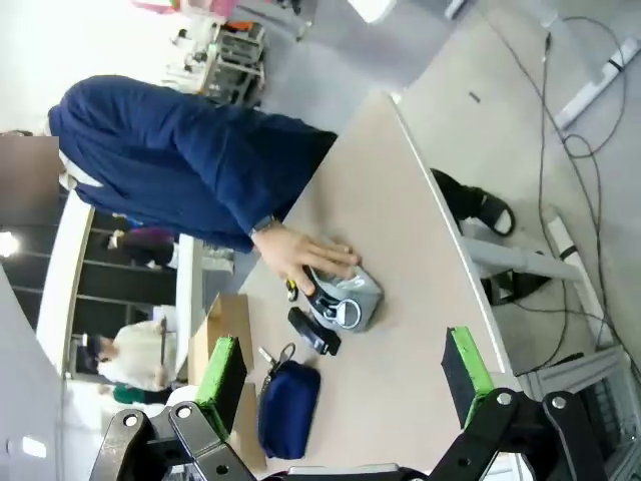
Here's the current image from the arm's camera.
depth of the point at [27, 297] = 397.9cm
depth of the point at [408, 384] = 44.4cm
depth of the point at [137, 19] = 339.9cm
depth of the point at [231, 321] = 99.9cm
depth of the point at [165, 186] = 77.4cm
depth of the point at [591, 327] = 83.4cm
